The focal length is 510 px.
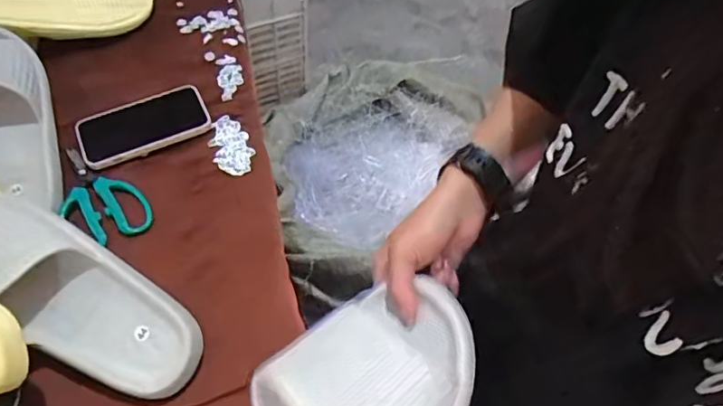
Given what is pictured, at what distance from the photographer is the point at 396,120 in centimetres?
112.5

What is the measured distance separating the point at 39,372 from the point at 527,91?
0.492 meters

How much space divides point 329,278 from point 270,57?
1.571 feet

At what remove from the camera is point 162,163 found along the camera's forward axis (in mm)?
585

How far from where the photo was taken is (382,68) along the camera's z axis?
118.7 centimetres

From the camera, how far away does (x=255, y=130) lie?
0.622 metres

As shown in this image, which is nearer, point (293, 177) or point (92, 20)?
point (92, 20)

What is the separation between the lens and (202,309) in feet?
1.674

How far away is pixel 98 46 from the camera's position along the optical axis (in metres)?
0.671

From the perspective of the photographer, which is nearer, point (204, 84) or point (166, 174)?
point (166, 174)

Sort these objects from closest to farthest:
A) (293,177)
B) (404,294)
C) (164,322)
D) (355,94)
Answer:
(404,294), (164,322), (293,177), (355,94)

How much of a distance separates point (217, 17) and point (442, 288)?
0.538 metres

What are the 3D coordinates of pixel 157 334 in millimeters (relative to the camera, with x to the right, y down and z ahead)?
(-187, 120, 455)

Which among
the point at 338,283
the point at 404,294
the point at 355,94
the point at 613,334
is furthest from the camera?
the point at 355,94

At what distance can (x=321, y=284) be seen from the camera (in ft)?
2.732

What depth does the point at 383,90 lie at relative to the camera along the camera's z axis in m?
1.164

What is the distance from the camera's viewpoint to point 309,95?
44.03 inches

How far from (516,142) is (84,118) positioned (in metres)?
0.486

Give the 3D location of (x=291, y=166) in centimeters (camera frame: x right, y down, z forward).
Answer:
(-13.1, -6.7, 95.8)

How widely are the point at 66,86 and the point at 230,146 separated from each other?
0.224m

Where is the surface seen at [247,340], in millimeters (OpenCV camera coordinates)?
(-119, 143, 519)

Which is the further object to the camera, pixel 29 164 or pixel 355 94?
pixel 355 94

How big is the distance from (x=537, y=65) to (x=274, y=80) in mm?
753
